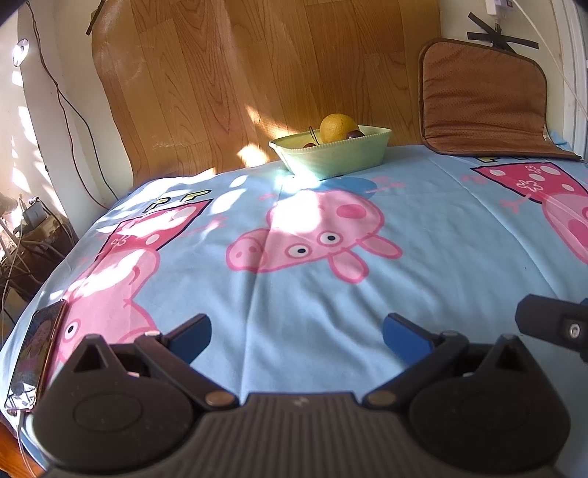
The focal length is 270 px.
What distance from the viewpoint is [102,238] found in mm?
395

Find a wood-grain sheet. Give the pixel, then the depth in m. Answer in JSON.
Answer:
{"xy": [239, 73], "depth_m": 0.460}

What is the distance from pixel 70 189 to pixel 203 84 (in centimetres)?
44.2

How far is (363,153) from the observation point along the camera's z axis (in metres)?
0.376

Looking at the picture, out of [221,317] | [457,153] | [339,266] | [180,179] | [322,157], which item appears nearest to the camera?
[221,317]

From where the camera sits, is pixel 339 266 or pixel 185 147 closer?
pixel 339 266

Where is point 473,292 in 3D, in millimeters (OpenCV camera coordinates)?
(123, 29, 167)

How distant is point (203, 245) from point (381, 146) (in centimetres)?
29.1

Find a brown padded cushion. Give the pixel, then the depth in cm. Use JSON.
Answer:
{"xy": [481, 99], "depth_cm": 42.9}

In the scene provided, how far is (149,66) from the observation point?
432mm

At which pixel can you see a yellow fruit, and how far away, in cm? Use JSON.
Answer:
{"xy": [336, 127], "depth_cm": 38.8}

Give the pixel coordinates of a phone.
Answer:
(35,352)

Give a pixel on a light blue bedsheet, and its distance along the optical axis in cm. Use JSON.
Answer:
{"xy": [294, 294], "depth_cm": 20.5}

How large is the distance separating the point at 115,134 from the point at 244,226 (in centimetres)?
54.1

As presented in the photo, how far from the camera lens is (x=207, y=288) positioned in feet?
0.750

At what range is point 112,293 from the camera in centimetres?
25.1

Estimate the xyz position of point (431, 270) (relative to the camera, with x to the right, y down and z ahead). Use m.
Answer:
(0.100, 0.014, 0.194)

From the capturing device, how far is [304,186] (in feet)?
1.212

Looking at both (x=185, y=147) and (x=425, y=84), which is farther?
(x=185, y=147)

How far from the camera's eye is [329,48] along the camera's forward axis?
16.29 inches

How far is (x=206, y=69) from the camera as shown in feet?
1.492

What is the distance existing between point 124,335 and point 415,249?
265mm
